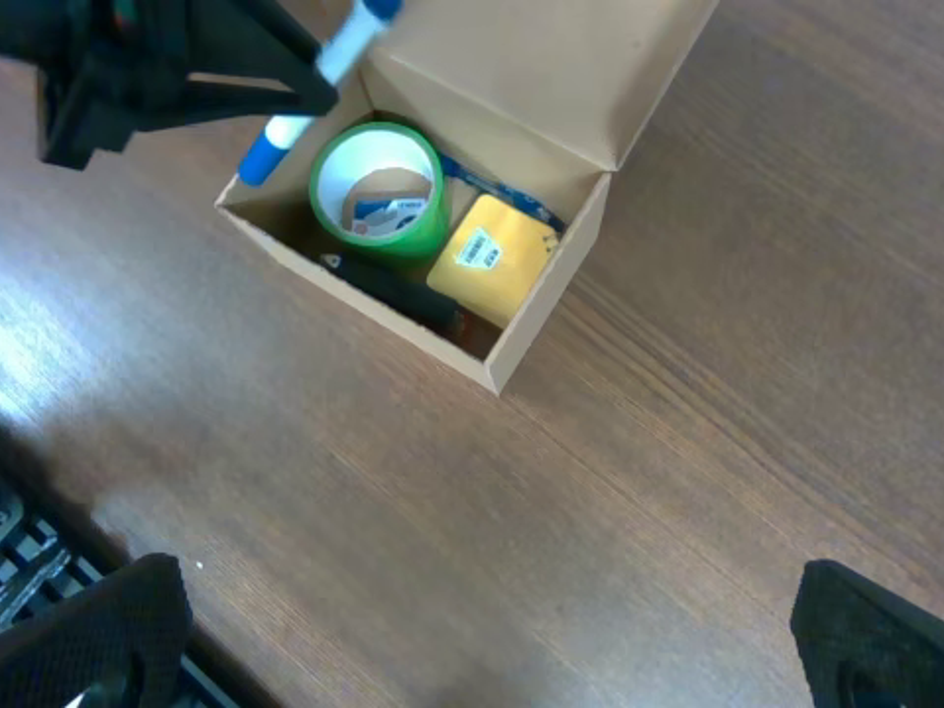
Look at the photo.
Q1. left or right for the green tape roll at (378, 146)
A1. left

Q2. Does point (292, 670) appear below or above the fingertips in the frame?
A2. below

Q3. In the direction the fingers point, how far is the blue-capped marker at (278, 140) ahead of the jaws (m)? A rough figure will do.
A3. 0.24 m

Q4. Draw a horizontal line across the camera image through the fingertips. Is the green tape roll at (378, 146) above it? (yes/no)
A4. yes

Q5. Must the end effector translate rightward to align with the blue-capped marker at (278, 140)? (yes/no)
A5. no

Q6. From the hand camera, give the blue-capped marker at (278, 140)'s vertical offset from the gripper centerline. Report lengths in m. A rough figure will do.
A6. 0.04 m up

